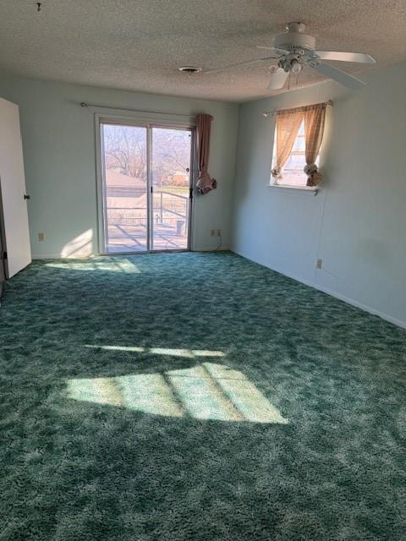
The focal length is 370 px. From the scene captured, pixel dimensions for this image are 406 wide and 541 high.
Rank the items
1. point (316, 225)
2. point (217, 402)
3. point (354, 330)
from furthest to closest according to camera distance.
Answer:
point (316, 225)
point (354, 330)
point (217, 402)

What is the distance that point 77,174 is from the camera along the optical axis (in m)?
5.34

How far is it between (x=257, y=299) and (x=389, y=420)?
210 centimetres

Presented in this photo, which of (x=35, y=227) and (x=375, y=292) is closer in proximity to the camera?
(x=375, y=292)

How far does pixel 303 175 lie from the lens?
479 centimetres

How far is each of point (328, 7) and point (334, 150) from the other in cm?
202

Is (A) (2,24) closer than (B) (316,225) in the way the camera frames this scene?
Yes

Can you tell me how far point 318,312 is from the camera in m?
3.78

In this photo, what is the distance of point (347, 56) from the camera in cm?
244

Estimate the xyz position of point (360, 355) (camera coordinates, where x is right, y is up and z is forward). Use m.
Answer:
(1.24, -0.67, 2.88)

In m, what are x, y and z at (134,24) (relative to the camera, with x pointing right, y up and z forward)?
(-0.51, 1.83, 2.71)

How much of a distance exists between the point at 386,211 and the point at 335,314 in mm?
1127

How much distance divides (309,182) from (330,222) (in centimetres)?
55

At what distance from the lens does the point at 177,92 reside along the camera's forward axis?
522 centimetres

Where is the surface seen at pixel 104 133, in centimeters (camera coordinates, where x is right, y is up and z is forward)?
(-146, 202, 541)

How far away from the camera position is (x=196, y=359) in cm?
270

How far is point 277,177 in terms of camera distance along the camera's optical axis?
5.17 m

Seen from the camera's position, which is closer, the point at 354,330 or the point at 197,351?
the point at 197,351

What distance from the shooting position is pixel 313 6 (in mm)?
2312

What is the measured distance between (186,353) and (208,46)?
102 inches

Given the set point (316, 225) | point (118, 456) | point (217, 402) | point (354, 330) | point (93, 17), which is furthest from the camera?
point (316, 225)

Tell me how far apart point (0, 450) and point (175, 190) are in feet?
15.9

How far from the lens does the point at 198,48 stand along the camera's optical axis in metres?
3.21
